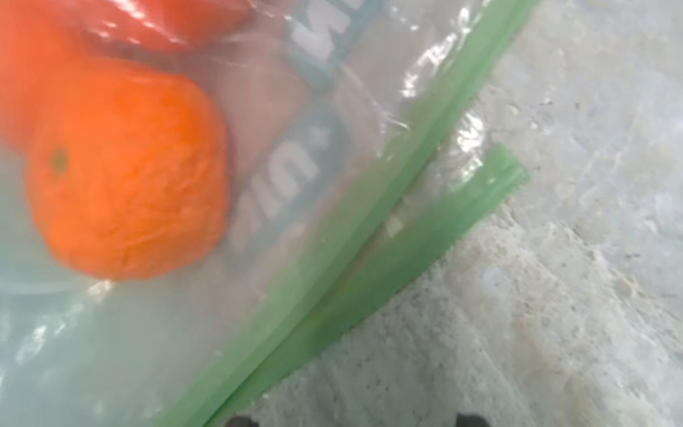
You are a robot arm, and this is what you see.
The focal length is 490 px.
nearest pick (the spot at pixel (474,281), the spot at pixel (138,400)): spot at pixel (474,281)
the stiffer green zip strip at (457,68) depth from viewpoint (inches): 5.6
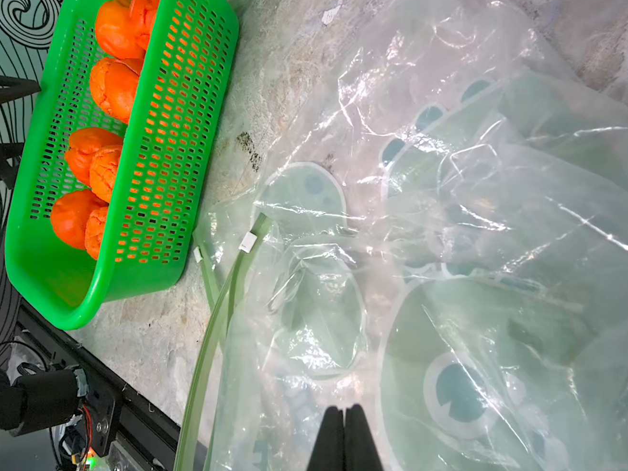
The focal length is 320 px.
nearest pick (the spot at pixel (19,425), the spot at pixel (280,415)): spot at pixel (280,415)
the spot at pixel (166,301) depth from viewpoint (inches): 14.8
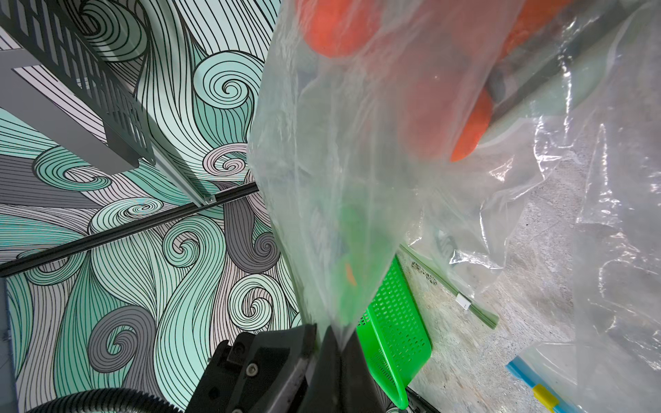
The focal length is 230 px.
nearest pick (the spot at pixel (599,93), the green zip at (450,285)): spot at pixel (599,93)
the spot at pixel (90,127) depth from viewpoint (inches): 10.6
